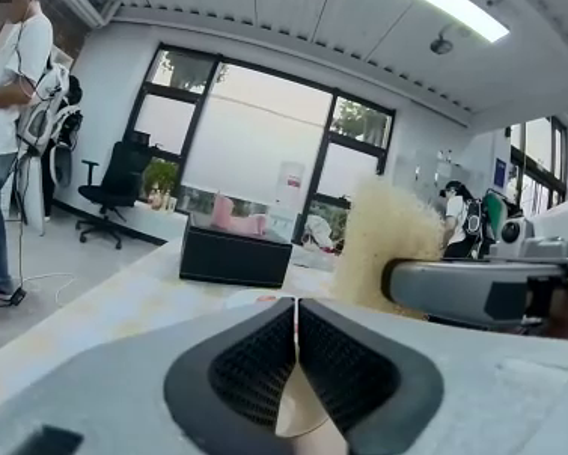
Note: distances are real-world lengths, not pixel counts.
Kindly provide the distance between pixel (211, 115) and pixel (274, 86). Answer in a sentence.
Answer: In the real scene, pixel (211, 115) and pixel (274, 86) are separated by 0.94 m, point to point.
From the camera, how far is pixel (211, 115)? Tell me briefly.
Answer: Pixel (211, 115) appears at a camera distance of 2.69 m.
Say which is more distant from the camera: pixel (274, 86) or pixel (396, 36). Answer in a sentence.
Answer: Between pixel (274, 86) and pixel (396, 36), the more distant from the lens is pixel (274, 86).
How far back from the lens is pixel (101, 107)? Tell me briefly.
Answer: The camera is separated from pixel (101, 107) by 2.28 m.
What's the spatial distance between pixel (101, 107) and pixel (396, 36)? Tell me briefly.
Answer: The distance from pixel (101, 107) to pixel (396, 36) is 3.72 m.
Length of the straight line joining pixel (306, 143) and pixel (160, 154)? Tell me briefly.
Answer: The straight-line distance between pixel (306, 143) and pixel (160, 154) is 1.94 m.
